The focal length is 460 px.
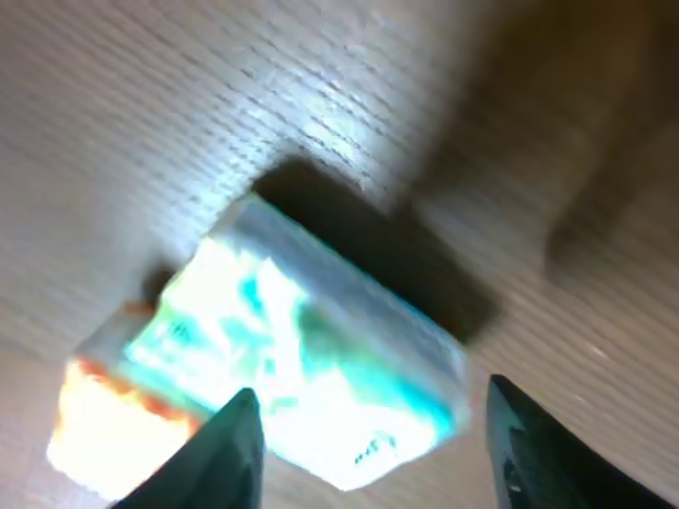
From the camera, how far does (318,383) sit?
0.107 metres

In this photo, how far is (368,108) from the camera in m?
0.098

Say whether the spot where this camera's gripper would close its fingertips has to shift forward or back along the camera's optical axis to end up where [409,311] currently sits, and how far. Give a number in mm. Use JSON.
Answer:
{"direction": "forward", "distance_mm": 21}

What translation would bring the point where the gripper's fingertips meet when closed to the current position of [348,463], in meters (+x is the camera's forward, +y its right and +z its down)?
(0.025, -0.002, 0.020)

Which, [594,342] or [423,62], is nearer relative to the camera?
[423,62]

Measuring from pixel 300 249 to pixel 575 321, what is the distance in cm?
7.2

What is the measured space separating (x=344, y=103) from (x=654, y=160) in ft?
0.212

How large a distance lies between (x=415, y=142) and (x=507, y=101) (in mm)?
20

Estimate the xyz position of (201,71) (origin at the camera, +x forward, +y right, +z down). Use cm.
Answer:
(10.2, -3.0, -4.0)

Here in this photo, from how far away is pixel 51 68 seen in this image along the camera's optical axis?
0.110m

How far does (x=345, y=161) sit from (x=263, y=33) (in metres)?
0.032

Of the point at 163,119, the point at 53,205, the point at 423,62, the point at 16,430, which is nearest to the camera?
the point at 423,62

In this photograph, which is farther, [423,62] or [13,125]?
[13,125]

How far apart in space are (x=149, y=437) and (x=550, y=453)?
0.349ft

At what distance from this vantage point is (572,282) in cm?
10.8

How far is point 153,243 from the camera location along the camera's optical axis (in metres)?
0.133

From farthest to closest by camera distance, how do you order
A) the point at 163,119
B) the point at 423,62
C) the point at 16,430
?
the point at 16,430, the point at 163,119, the point at 423,62

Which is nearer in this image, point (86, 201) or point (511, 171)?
point (511, 171)

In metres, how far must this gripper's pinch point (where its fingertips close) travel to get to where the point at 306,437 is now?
0.029

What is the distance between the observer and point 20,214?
0.139m

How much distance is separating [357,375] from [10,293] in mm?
130

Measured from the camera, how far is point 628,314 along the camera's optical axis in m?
0.109

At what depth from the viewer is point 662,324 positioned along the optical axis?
108mm

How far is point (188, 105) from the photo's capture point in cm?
10.7

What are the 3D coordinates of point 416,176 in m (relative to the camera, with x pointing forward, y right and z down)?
(0.103, 0.018, -0.018)

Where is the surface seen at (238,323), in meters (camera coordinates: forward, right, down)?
(0.104, -0.023, 0.015)

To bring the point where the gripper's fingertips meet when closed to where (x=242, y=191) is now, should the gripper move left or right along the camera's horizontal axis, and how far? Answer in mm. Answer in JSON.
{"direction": "left", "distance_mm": 29}
